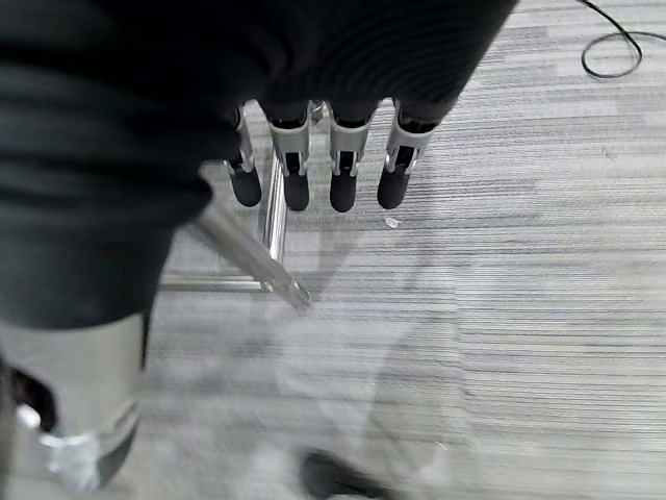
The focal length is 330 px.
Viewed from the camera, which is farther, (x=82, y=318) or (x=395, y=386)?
(x=395, y=386)

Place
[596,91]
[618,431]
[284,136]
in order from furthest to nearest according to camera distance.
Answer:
[596,91] → [618,431] → [284,136]

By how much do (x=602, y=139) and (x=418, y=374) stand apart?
1.690 ft

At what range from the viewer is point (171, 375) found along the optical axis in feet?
1.88

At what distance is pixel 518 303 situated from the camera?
525 mm

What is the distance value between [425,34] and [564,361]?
22.94 inches

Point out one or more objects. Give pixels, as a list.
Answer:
- table leg (273, 224)

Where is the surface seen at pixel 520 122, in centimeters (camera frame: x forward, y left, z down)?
(59.4, -36.7, -25.9)

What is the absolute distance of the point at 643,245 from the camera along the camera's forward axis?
0.52m

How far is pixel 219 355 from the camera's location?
0.57 metres

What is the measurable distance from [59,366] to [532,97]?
77.1cm

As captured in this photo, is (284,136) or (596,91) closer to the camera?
(284,136)

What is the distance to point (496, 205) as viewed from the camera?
565 mm

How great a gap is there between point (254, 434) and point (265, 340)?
149 millimetres

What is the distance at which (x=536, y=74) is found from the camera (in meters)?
0.61

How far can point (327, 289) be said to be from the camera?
0.57 meters

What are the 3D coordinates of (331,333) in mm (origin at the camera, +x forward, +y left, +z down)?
(551, -24, 114)

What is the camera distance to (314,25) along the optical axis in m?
0.07
